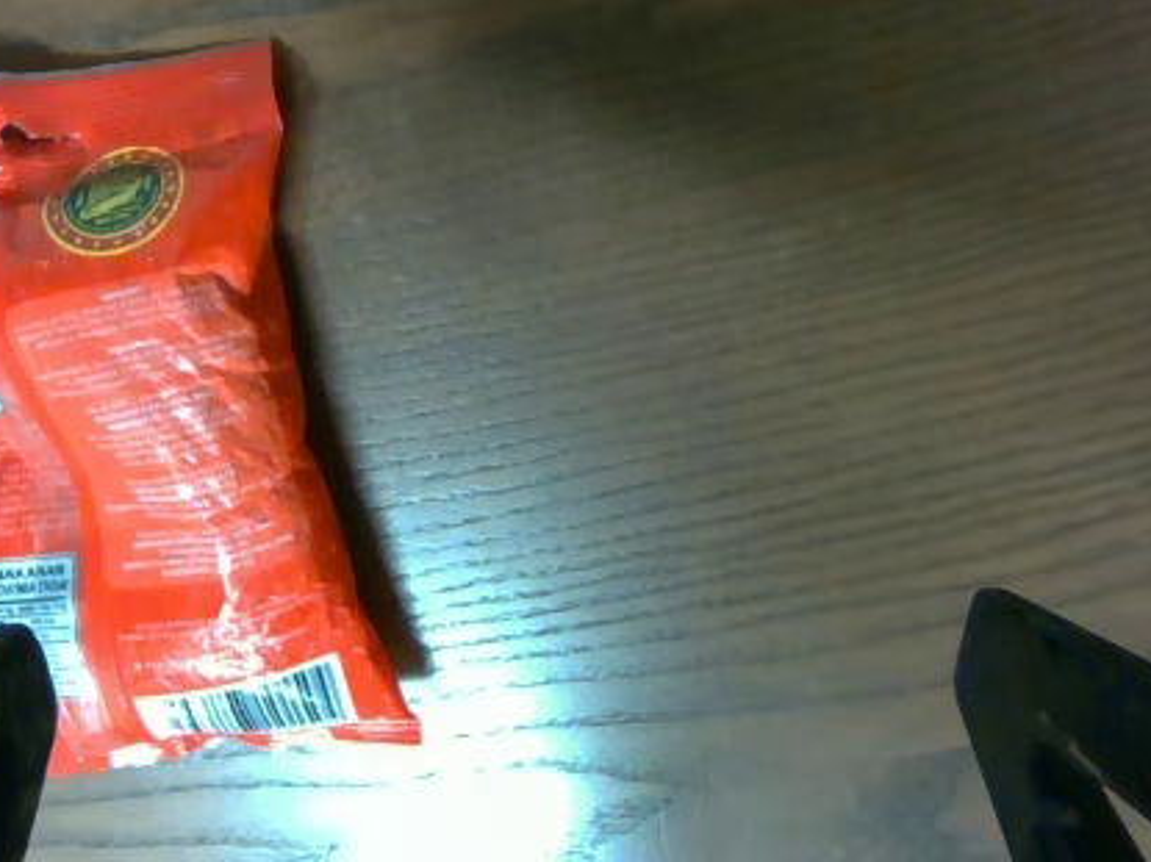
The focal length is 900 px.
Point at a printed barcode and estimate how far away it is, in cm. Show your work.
Pixel: (289, 699)
Edges: (154, 729), (344, 687)
Size in the image = sqrt((344 - 154)^2 + (729 - 687)^2) = 195 px
Physical size: about 4.1 cm
Depth = focal length * physical size / size in the image = 900 * 4.1 / 195 = 18.9 cm
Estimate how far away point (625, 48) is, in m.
0.198
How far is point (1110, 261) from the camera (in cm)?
19.9
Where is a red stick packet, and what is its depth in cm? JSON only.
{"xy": [20, 214], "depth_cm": 18.2}
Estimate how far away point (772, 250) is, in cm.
20.2
